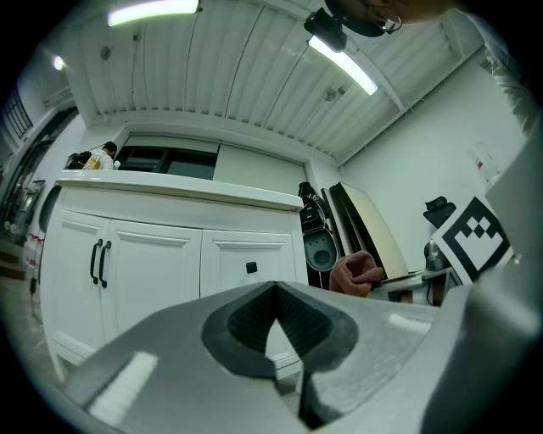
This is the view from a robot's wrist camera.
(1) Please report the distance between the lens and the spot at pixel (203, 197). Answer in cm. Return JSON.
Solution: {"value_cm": 36.1}
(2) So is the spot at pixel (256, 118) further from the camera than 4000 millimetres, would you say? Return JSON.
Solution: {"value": false}
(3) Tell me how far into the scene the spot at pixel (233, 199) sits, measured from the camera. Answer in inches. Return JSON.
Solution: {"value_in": 15.4}
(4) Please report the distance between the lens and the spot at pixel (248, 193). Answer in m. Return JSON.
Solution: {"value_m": 0.399}
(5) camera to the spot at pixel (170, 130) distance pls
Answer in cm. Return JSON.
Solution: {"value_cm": 160.3}
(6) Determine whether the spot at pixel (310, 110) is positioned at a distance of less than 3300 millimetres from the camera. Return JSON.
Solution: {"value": true}
